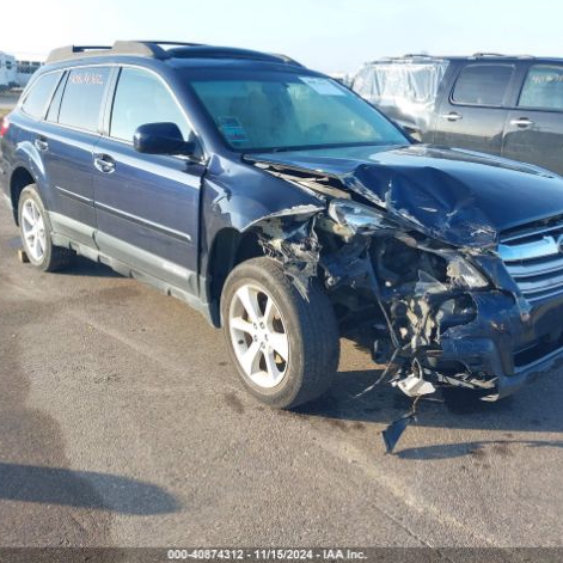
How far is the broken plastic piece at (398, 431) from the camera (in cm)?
321.1
